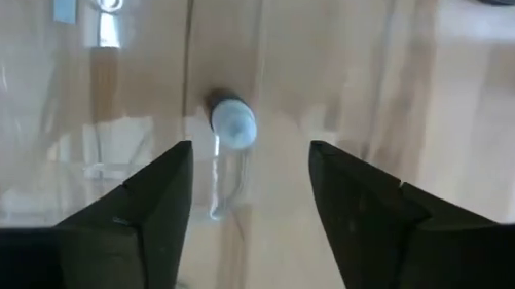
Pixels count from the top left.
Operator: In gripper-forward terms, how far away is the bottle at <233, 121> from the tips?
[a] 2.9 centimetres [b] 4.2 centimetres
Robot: [b] 4.2 centimetres
